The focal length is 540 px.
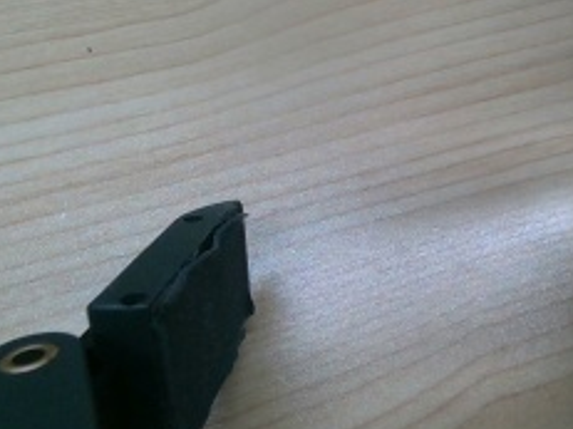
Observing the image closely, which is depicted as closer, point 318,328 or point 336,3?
point 318,328

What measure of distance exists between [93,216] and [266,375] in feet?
0.171

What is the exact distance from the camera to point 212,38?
14.5 cm

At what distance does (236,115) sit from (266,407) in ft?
0.221

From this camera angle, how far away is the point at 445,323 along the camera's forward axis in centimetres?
10.1

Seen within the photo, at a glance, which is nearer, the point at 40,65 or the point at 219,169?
the point at 219,169

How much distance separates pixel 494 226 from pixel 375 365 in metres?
0.038

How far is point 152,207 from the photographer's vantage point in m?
0.122

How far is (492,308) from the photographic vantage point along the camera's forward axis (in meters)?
0.100

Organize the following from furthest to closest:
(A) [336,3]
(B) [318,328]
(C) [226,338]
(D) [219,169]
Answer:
(A) [336,3]
(D) [219,169]
(B) [318,328]
(C) [226,338]

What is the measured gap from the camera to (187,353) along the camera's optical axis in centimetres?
7.1

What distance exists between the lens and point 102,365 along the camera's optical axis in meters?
0.067

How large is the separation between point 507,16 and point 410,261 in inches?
3.04

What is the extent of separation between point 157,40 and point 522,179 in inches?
3.90

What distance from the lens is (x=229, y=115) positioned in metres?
0.132

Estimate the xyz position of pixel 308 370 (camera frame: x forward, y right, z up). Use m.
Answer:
(0.101, 0.004, -0.029)

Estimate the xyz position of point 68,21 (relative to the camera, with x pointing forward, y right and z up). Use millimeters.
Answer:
(154, -57, 52)

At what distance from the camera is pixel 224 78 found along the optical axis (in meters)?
0.138

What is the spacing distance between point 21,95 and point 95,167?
3.2 centimetres

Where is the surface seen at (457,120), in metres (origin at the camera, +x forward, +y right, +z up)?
(0.122, 0.040, 0.022)

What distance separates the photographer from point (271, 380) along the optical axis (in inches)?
3.98

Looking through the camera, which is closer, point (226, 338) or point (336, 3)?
point (226, 338)

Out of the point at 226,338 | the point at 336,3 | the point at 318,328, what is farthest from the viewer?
the point at 336,3
